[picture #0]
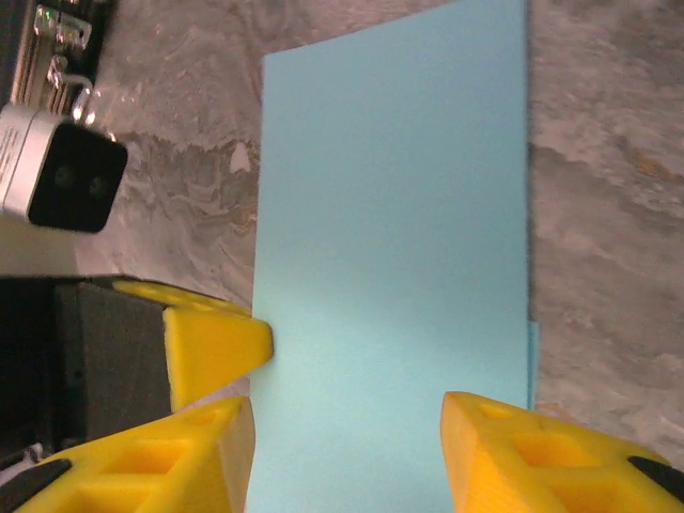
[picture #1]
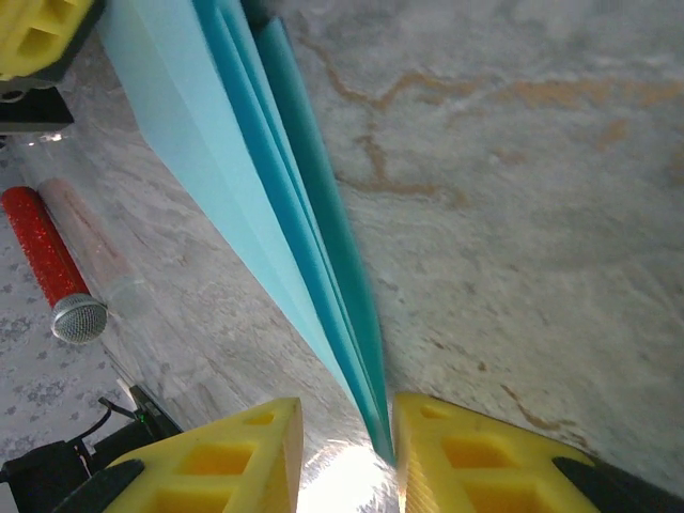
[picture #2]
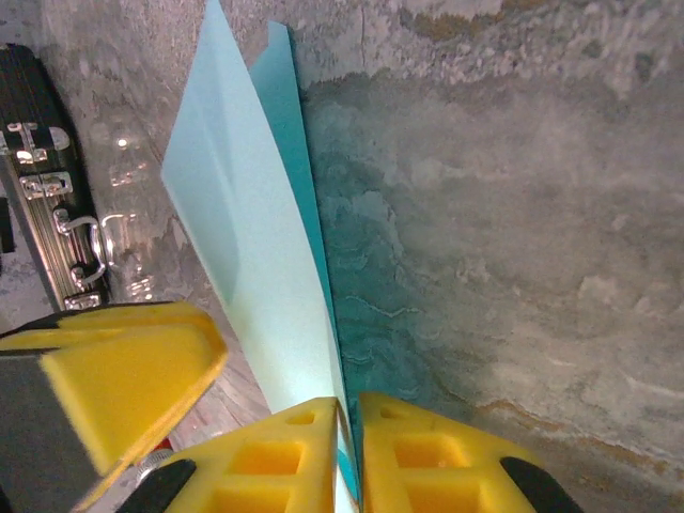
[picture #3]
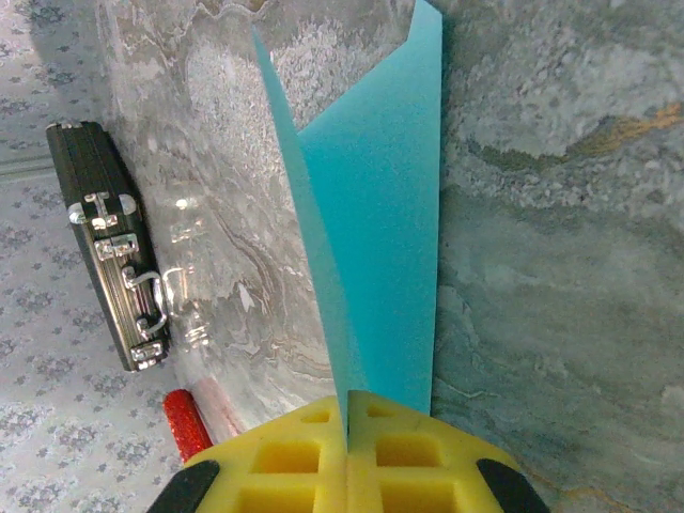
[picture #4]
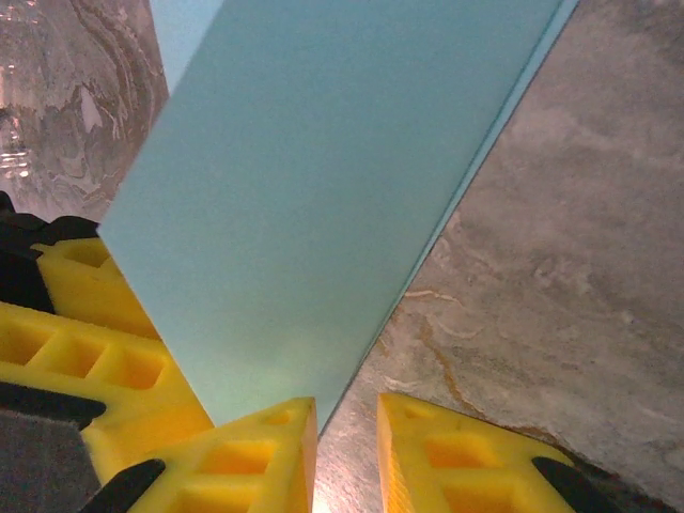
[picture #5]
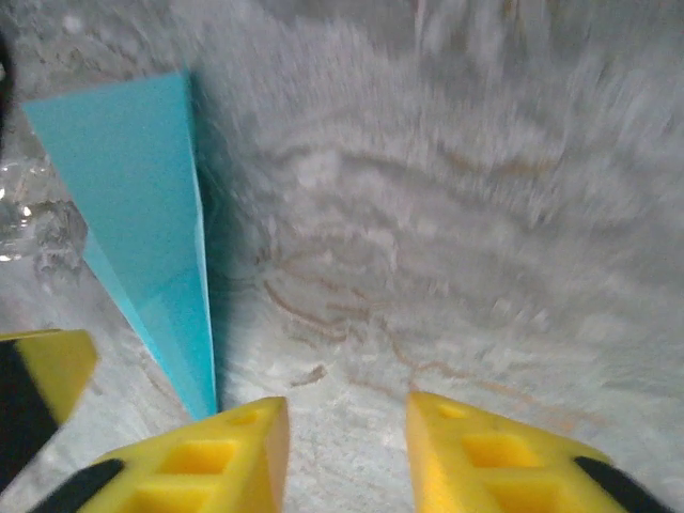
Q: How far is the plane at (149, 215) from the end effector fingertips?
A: 163 millimetres
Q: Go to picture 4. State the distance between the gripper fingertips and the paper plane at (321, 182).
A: 52 millimetres
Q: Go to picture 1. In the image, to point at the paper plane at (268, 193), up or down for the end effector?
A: up
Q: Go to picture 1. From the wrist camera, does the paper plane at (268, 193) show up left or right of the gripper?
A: left
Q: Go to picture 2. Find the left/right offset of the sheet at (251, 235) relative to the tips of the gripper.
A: 34 millimetres to the left
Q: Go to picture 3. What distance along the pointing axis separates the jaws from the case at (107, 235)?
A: 341 millimetres
